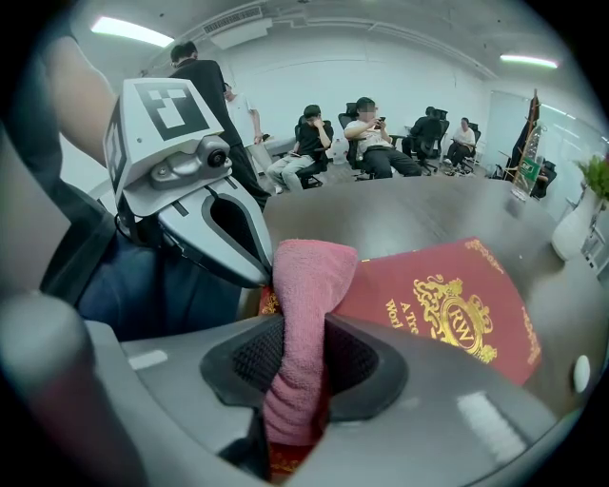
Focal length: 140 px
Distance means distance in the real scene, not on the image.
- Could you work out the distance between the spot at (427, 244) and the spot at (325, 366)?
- 219 millimetres
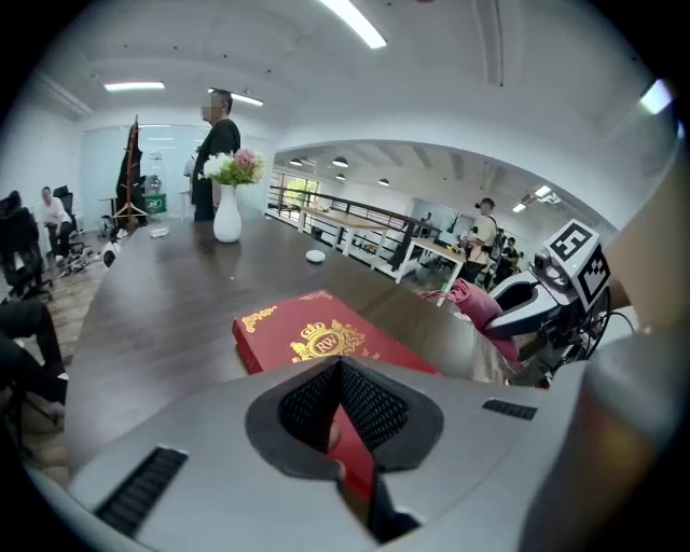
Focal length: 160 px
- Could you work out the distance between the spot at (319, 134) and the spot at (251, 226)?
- 3461 millimetres
